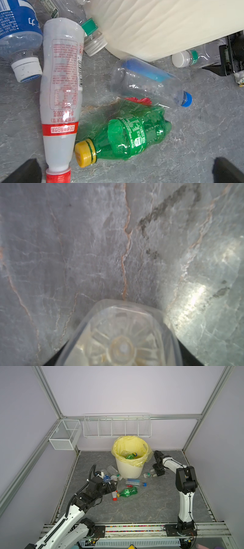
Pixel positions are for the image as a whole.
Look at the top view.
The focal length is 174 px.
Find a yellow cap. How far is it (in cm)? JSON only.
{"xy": [83, 153], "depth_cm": 22.6}
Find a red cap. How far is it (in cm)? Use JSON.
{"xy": [58, 180], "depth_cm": 21.7}
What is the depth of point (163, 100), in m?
0.31
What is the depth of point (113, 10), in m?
0.26
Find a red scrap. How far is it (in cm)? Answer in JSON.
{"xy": [138, 100], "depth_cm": 29.9}
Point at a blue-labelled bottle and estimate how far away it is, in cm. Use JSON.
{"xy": [6, 25], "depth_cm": 19.5}
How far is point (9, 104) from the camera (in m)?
0.23
